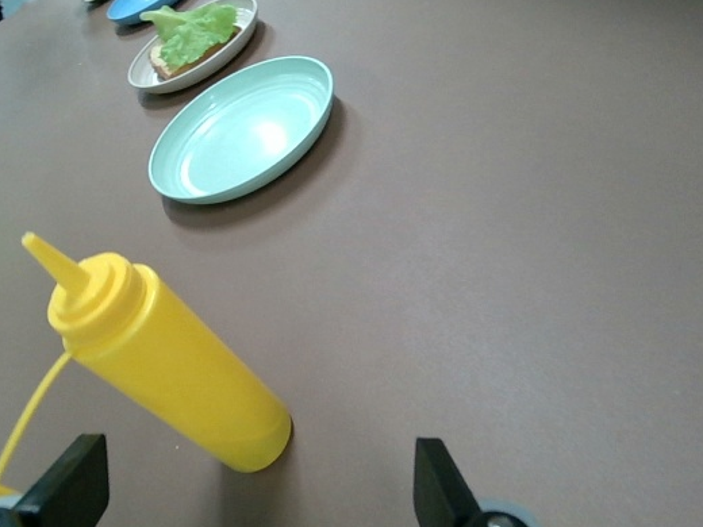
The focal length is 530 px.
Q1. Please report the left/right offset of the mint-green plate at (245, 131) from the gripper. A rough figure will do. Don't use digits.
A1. Forty-one millimetres to the left

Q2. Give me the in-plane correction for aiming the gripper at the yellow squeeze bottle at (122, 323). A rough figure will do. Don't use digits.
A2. Fifty-seven millimetres to the left, thirty-one millimetres up

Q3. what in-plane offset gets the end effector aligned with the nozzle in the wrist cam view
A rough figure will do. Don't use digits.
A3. Seventy-seven millimetres to the left, fifty millimetres up

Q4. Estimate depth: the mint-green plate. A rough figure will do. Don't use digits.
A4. Five hundred twenty millimetres

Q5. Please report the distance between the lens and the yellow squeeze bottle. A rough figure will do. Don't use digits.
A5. One hundred ninety-nine millimetres

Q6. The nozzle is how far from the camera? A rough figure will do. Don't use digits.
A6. One hundred ninety-eight millimetres

